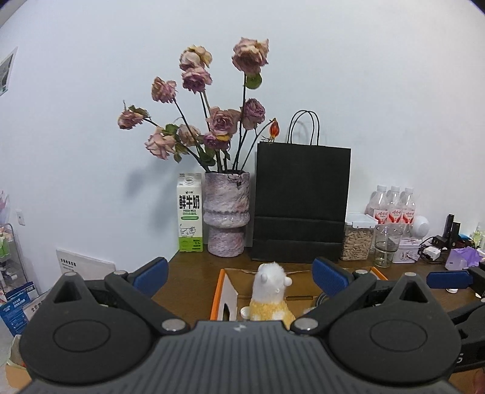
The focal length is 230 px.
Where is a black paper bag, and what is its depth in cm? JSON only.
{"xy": [302, 182], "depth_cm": 58.6}
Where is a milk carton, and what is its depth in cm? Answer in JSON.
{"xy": [189, 186], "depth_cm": 63.2}
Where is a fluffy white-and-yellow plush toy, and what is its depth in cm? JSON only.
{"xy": [266, 305], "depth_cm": 33.8}
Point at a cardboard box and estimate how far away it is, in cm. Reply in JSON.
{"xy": [235, 283], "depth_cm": 44.1}
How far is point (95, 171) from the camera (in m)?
0.760
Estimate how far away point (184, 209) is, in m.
0.640
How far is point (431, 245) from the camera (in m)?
0.638
